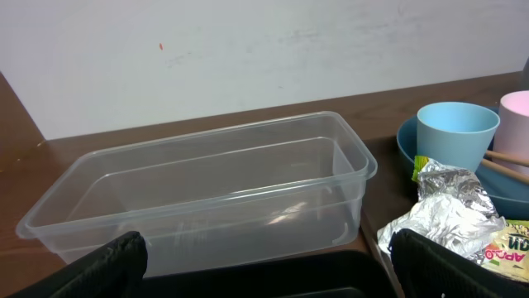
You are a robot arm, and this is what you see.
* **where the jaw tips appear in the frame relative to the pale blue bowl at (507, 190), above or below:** Below.
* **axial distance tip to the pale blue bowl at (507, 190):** 18.0 centimeters.
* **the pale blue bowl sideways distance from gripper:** Right 27.4 centimeters.
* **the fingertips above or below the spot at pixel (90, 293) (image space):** Above.
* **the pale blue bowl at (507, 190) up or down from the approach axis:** Down.
